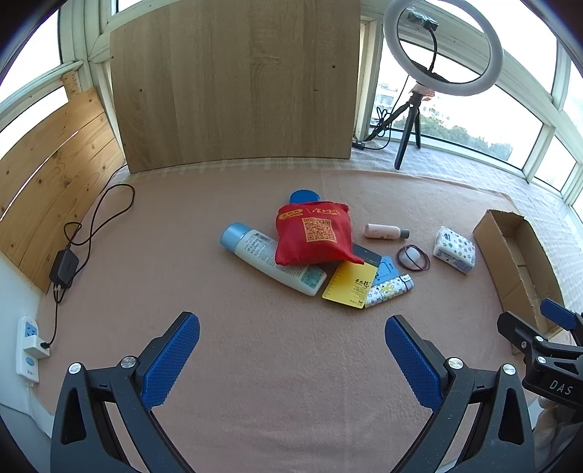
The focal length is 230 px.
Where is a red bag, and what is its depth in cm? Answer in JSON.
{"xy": [314, 232], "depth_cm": 25.4}
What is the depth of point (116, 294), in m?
0.26
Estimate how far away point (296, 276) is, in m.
0.26
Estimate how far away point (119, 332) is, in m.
0.22
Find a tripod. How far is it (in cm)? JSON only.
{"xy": [414, 102], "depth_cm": 39.6}
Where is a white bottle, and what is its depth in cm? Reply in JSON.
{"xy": [254, 247], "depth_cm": 27.9}
